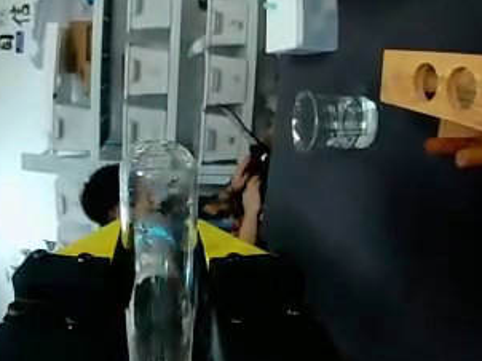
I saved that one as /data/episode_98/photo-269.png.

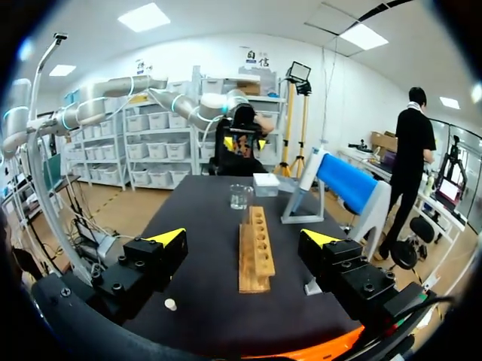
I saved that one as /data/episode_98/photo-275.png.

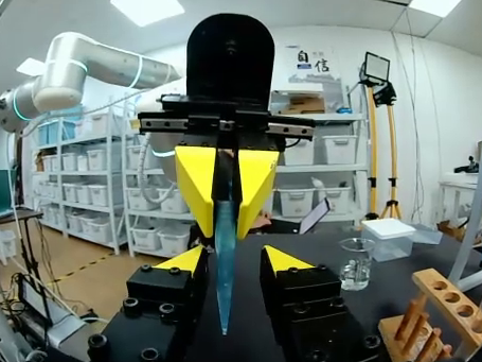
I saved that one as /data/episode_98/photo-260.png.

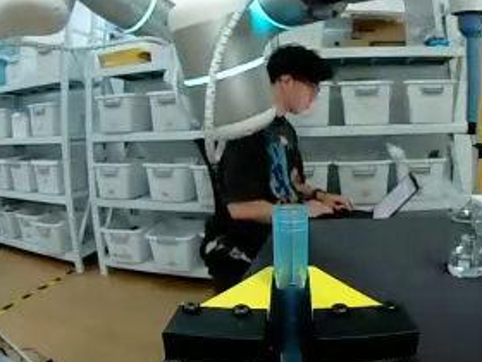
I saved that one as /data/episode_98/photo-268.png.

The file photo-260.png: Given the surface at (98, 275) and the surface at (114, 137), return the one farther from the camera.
surface at (114, 137)

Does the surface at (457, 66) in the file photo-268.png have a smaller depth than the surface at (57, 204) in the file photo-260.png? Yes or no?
Yes.

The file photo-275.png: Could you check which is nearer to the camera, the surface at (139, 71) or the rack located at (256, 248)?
rack located at (256, 248)

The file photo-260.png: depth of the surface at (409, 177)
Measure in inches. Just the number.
78

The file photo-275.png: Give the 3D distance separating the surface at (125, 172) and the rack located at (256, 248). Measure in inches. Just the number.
111

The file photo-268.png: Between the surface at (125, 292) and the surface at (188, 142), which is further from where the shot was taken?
surface at (188, 142)

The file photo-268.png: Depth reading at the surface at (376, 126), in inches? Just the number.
71

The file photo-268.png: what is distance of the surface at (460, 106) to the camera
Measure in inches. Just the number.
74

